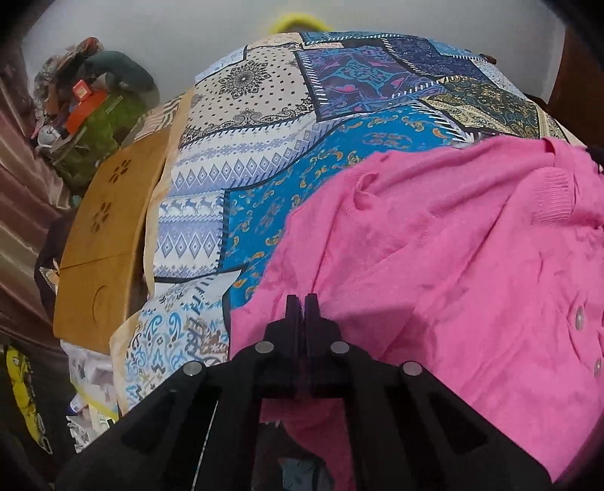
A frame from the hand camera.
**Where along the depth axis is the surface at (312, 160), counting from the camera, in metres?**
0.229 metres

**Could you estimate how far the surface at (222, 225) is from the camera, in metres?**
0.252 metres

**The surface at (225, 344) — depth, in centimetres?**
15.5 centimetres

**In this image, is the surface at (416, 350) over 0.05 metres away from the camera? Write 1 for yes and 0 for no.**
1

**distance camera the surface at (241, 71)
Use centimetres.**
34.8 centimetres

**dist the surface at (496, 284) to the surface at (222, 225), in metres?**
0.257 metres

